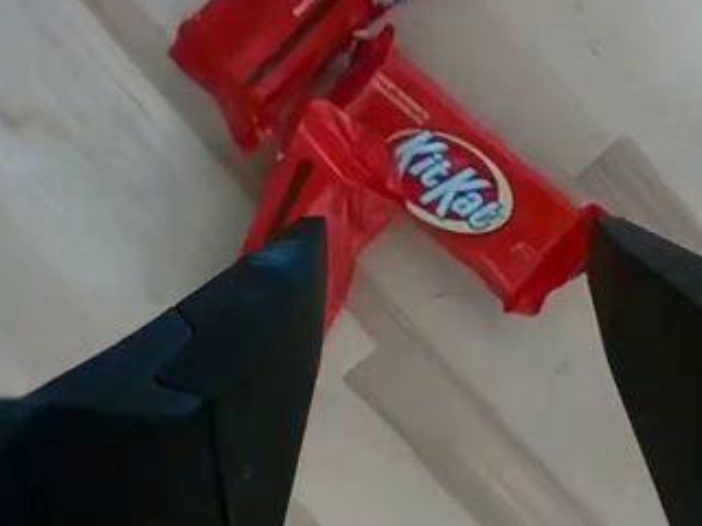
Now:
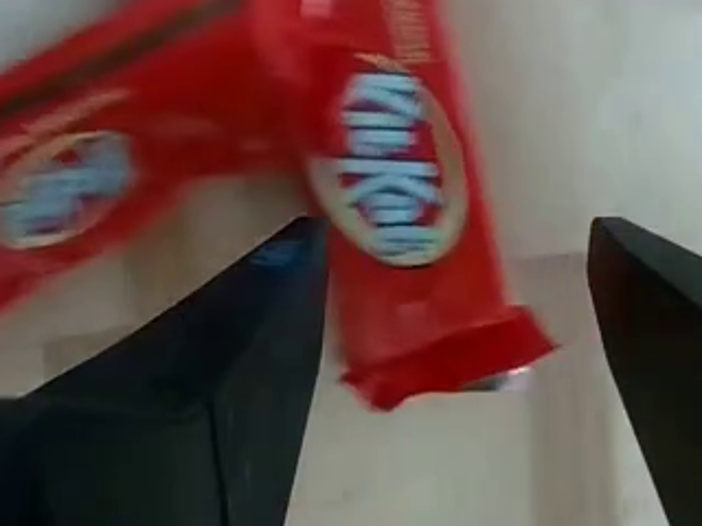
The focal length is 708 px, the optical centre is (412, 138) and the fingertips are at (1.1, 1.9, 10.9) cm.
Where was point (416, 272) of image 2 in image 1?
[504, 228]
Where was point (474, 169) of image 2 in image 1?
[500, 152]
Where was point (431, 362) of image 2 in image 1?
[546, 273]
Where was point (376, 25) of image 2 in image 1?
[391, 110]
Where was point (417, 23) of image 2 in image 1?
[411, 101]
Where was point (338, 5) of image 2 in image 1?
[362, 119]
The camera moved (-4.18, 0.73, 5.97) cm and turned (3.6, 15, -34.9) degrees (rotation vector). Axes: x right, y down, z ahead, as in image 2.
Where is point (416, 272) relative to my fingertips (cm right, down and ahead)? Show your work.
In image 1: (504, 228)
Lens distortion: small
Without the rotation = (504, 228) rotated by (-3.6, -15, 34.9) degrees = (246, 254)
Disparity in x = 246 − 416 = -170 px
Pixels from centre = 246 − 412 = -166 px
Depth = (focal length × move right − pixels from centre × move ahead) ÷ disparity = (708 × (-4.18) − (-166) × 5.97) ÷ (-170) = (-2959.44 − (-991.02)) ÷ (-170) = -1968.42 ÷ (-170) = 11.6 cm
Right of the camera = (x − centre x) × depth ÷ focal length = (416 − 412) × 11.6 ÷ 708 = 0.1 cm
Down from the camera = (y − centre y) × depth ÷ focal length = (272 − 138) × 11.6 ÷ 708 = 2.2 cm
From the fingertips = (right, down, depth) − fingertips = (0.1, 2.2, 11.6) − (1.1, 1.9, 10.9) = (-1.0, 0.3, 0.7) cm
Would closing now pinch that exact spot? maybe
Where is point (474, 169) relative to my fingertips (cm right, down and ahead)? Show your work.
In image 1: (500, 152)
Lens distortion: small
Without the rotation = (500, 152) rotated by (-3.6, -15, 34.9) degrees = (287, 187)
Disparity in x = 287 − 474 = -187 px
Pixels from centre = 287 − 412 = -125 px
Depth = (focal length × move right − pixels from centre × move ahead) ÷ disparity = (708 × (-4.18) − (-125) × 5.97) ÷ (-187) = (-2959.44 − (-746.25)) ÷ (-187) = -2213.19 ÷ (-187) = 11.8 cm
Right of the camera = (x − centre x) × depth ÷ focal length = (474 − 412) × 11.8 ÷ 708 = 1.0 cm
Down from the camera = (y − centre y) × depth ÷ focal length = (169 − 138) × 11.8 ÷ 708 = 0.5 cm
From the fingertips = (right, down, depth) − fingertips = (1.0, 0.5, 11.8) − (1.1, 1.9, 10.9) = (-0.1, -1.4, 0.9) cm
Would closing now pinch that exact spot? maybe
